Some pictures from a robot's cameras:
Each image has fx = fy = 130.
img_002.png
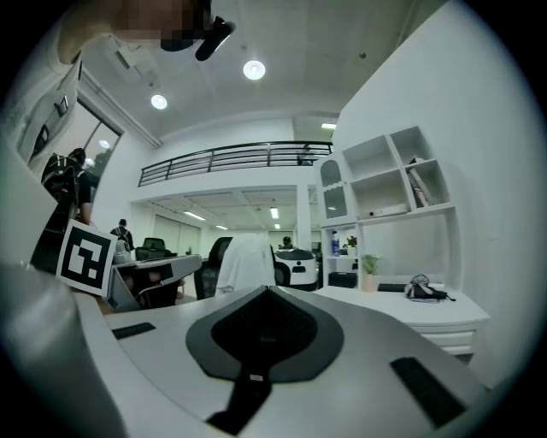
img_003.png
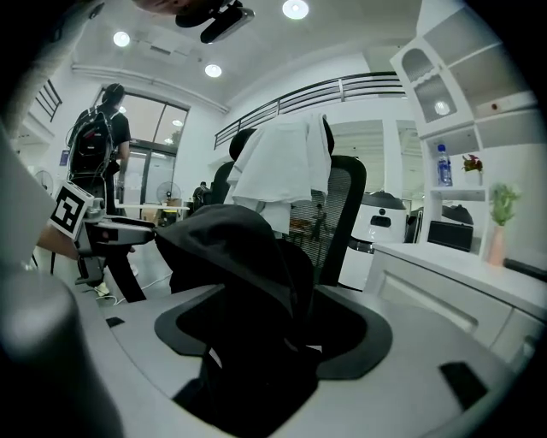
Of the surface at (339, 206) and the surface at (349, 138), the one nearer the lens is the surface at (339, 206).
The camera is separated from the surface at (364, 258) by 0.88 m.
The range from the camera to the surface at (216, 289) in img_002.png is 0.55 m.
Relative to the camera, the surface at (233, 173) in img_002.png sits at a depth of 2.57 m.
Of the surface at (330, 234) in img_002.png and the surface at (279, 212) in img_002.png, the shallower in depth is the surface at (330, 234) in img_002.png.
